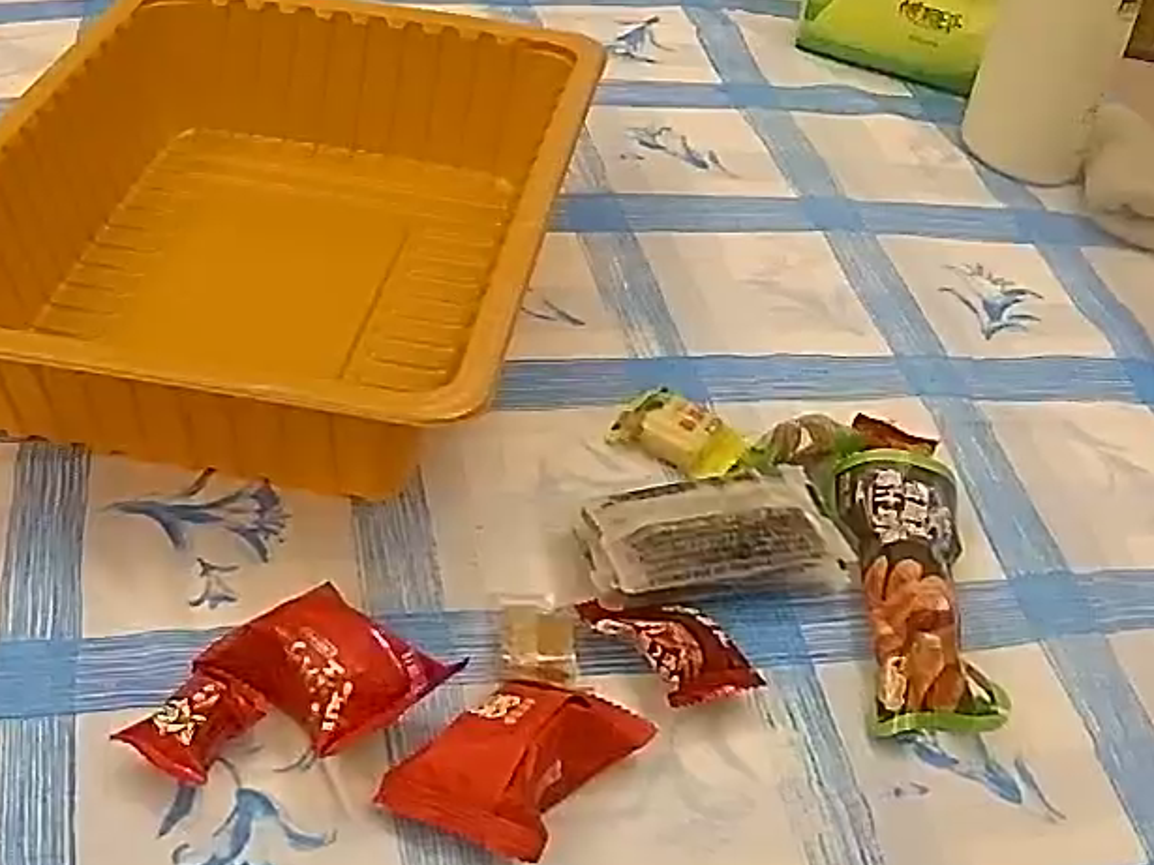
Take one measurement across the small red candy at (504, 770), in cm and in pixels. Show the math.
Physical size: about 5.5 cm
Edges: (449, 830), (583, 688)
Size in pixels = sqrt((583 - 449)^2 + (830 - 688)^2) = 195 px
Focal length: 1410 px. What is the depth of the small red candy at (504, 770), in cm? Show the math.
Distance from the camera = focal length * physical size / size in pixels = 1410 * 5.5 / 195 = 39.8 cm
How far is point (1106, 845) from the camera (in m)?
0.390
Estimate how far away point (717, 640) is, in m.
0.408
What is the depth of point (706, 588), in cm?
43.0
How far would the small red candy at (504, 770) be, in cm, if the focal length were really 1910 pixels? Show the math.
Distance from the camera = focal length * physical size / size in pixels = 1910 * 5.5 / 195 = 53.9 cm
